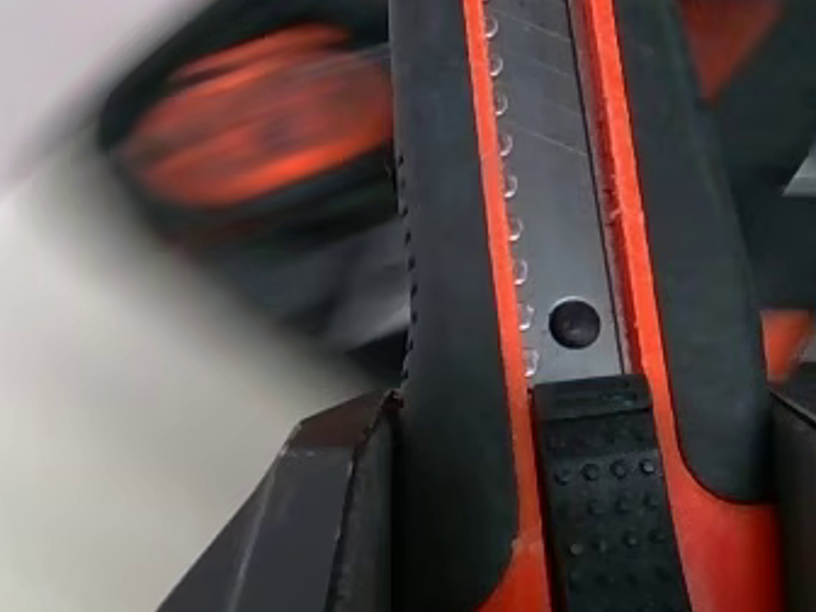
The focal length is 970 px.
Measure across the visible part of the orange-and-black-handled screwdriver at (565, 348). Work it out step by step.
Actual size: about 3.5 cm
Edges: (411, 348), (761, 348)
Size in the image = 761 - 411 = 350 px
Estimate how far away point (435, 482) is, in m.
0.09
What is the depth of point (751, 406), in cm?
9.2
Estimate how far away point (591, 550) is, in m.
0.09
